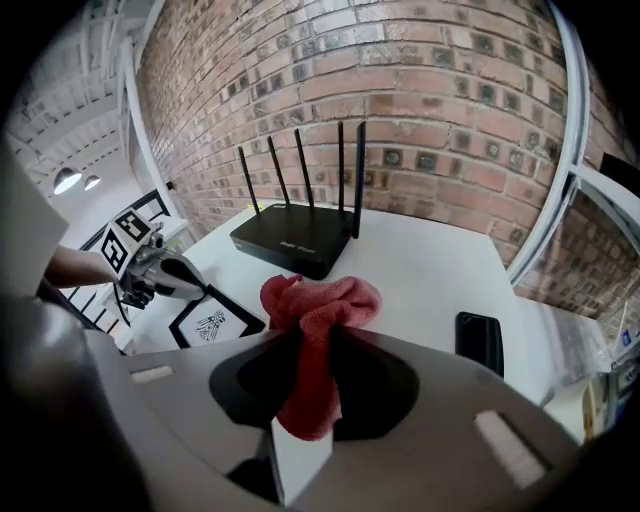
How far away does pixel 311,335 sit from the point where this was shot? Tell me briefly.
About 3.6 inches from the camera.
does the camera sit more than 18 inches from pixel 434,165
No
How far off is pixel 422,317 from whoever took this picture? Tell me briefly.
Maybe 6.9 inches.
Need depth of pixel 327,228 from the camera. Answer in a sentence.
It's roughly 11.2 inches from the lens.
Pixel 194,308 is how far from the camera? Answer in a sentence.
That's 8.5 inches.
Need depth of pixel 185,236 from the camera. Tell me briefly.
Roughly 24.6 inches from the viewpoint.
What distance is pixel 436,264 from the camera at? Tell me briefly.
About 9.4 inches from the camera.
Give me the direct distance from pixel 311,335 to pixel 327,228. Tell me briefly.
~8.6 inches
